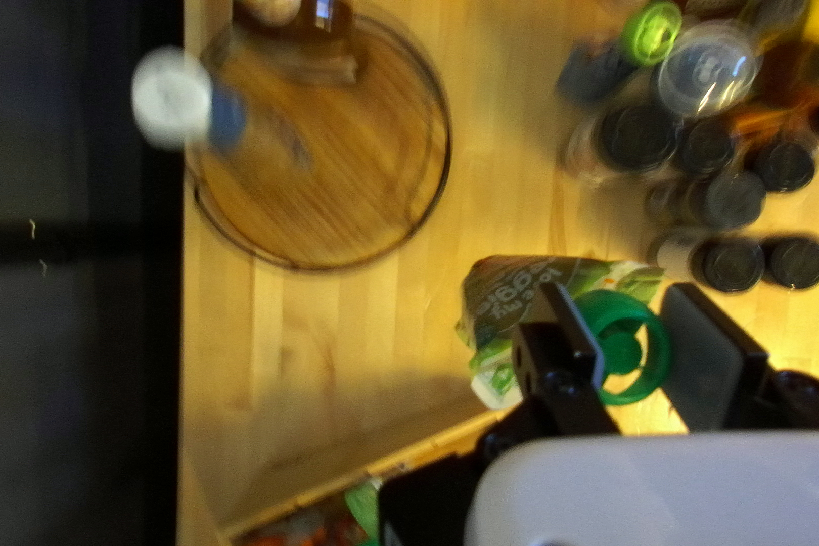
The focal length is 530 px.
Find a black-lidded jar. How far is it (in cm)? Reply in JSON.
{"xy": [795, 253], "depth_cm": 38.4}
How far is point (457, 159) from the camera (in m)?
0.50
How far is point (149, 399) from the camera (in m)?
0.75
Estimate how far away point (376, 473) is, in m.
0.45
